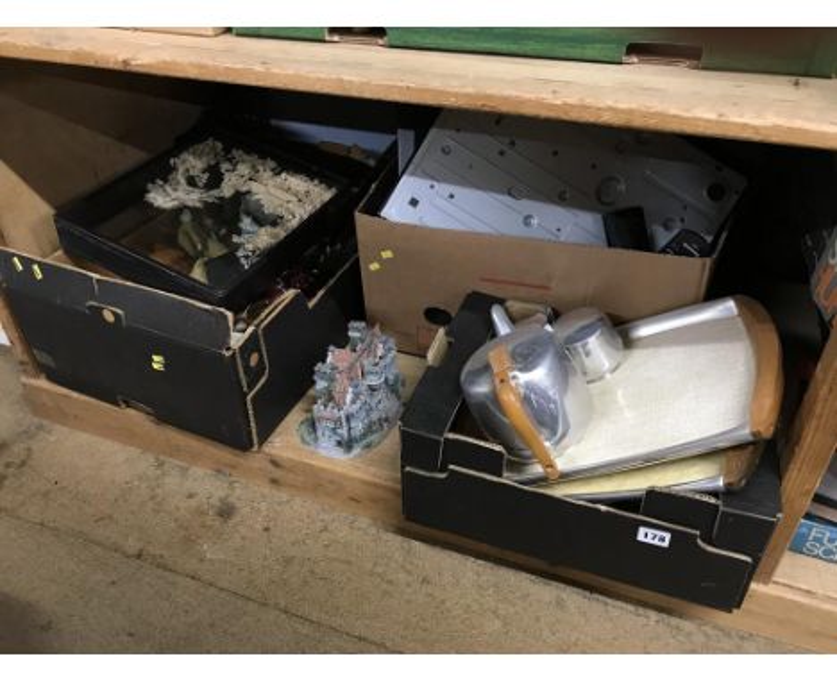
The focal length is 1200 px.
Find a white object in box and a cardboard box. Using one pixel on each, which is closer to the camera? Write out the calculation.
White object in box: at (560, 179), depth ≈ 143.3 cm
Cardboard box: at (569, 526), depth ≈ 122.7 cm
Comparison: 122.7 < 143.3
Answer: cardboard box
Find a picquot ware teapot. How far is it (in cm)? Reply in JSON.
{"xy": [526, 392], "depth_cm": 121.1}
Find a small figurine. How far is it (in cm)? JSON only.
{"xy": [355, 394], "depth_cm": 140.3}
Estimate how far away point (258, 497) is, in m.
1.470
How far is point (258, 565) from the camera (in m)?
1.388
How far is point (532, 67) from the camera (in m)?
1.124
